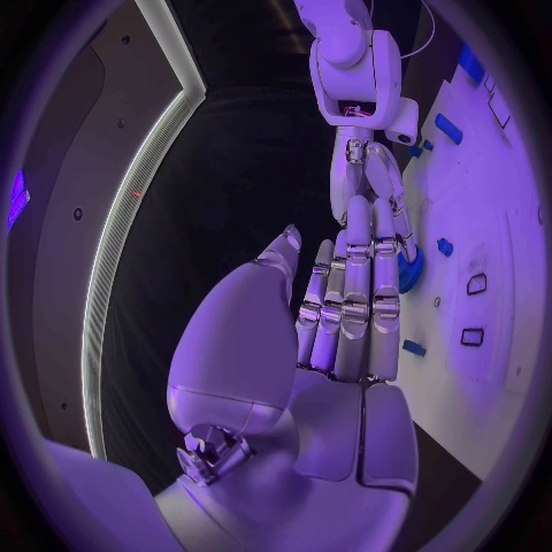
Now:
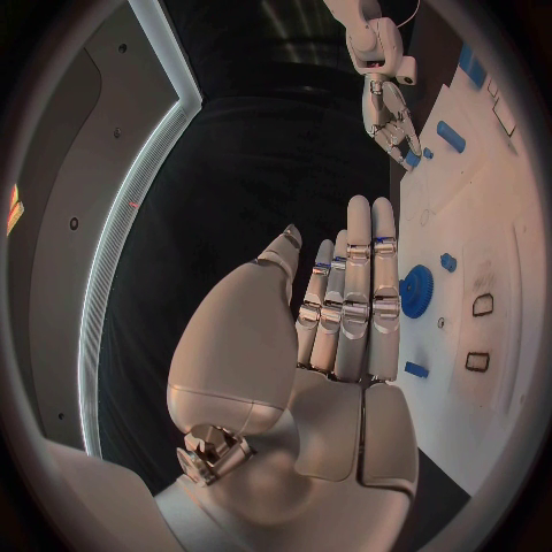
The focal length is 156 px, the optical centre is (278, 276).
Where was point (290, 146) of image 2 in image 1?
[294, 136]
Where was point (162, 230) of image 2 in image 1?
[166, 219]
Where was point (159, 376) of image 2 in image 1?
[162, 363]
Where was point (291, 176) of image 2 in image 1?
[295, 166]
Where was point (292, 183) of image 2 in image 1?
[296, 173]
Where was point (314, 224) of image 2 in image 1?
[317, 213]
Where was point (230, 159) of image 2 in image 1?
[234, 148]
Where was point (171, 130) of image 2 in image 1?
[175, 120]
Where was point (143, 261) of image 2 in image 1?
[146, 250]
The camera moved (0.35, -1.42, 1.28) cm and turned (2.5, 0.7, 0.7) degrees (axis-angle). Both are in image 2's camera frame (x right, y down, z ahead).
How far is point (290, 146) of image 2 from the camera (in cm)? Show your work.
In image 1: (294, 136)
Lens distortion: too large to triangulate
Depth ≈ 74.7 cm
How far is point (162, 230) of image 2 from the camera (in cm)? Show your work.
In image 1: (166, 219)
Lens distortion: too large to triangulate
Depth ≈ 85.1 cm
